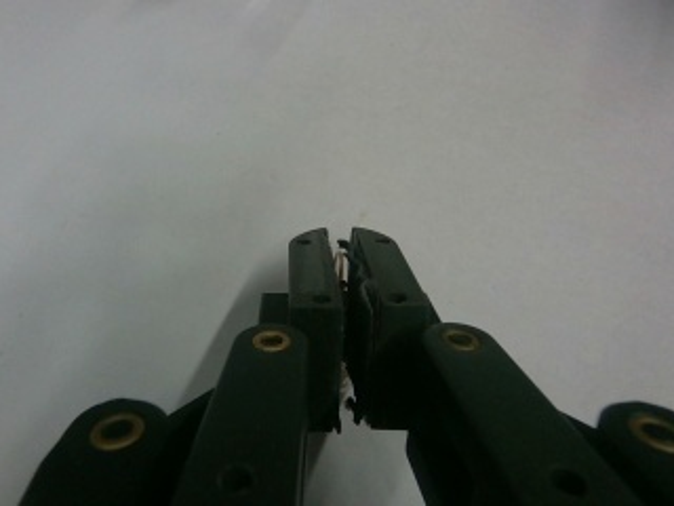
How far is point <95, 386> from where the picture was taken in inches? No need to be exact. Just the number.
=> 4
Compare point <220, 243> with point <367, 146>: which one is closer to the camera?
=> point <220, 243>
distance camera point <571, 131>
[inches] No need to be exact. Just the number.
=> 6
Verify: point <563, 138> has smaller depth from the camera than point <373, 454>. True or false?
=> false
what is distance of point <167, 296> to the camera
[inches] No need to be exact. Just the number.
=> 4
